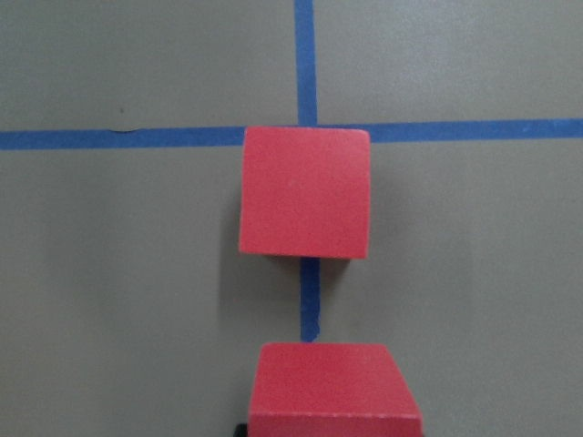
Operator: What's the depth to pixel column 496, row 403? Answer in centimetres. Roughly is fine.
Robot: 20 centimetres
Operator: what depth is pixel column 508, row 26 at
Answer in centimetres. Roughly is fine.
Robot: 22 centimetres
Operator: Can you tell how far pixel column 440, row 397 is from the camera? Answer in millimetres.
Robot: 205 millimetres
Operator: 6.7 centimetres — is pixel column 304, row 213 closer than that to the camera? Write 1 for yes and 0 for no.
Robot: 0
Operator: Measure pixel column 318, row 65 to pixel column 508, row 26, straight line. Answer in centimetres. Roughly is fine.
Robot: 10 centimetres
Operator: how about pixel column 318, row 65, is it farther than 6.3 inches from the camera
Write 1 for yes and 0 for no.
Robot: 1
